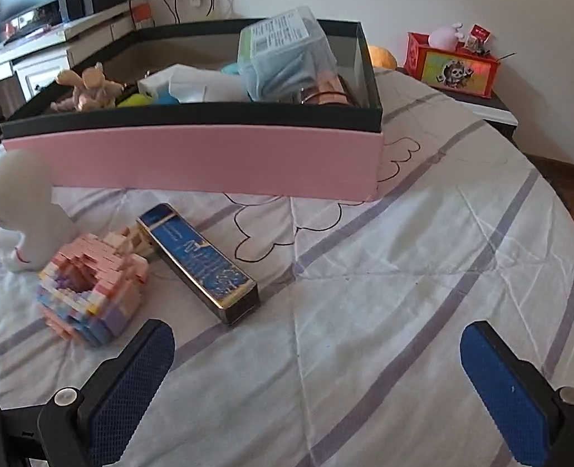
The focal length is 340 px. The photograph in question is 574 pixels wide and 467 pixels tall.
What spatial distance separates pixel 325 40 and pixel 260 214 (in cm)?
11.4

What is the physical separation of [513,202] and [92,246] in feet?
0.81

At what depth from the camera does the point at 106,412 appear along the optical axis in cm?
6.6

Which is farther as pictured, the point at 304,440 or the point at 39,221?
the point at 39,221

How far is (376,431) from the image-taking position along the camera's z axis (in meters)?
0.11

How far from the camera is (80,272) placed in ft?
0.47

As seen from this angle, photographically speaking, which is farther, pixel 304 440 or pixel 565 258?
pixel 565 258

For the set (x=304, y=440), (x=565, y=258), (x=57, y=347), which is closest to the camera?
(x=304, y=440)

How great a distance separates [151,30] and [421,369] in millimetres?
429

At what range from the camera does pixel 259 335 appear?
13.9 cm

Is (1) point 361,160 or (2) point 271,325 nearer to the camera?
(2) point 271,325

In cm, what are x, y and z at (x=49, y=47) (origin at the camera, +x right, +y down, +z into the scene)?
(-78.6, -58.7, 79.3)

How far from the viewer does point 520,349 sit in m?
0.12

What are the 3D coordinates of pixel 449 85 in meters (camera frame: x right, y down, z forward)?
(0.579, -0.536, 1.058)

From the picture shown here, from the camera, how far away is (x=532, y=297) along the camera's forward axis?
0.457ft

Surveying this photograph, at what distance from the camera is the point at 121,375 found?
0.08 metres

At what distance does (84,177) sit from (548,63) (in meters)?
1.69

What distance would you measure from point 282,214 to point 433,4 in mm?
1326

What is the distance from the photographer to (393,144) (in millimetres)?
236

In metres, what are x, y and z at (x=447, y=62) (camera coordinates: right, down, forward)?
(0.552, -0.600, 0.997)

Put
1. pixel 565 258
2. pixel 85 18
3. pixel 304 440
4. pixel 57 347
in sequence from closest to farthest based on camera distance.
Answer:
pixel 304 440, pixel 57 347, pixel 565 258, pixel 85 18

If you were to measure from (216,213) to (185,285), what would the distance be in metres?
0.05

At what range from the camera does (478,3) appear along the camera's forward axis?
3.168 ft
